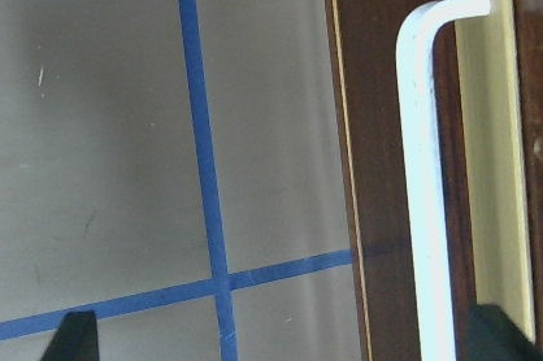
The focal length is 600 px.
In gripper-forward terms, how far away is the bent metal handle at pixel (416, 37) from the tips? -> 5.8 centimeters
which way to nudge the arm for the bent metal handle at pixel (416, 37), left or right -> Right
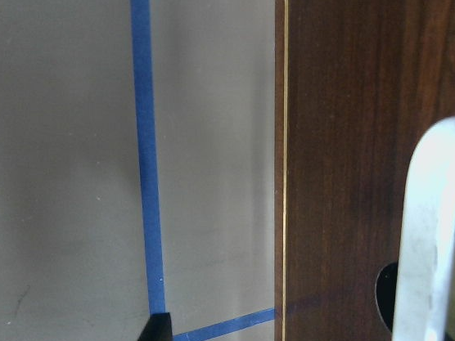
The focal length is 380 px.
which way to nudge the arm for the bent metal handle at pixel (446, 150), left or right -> Right
